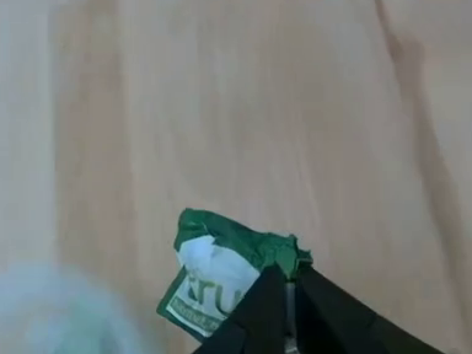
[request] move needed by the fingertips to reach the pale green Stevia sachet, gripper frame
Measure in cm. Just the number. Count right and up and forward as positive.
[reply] -1.6, 0.6, 0.4
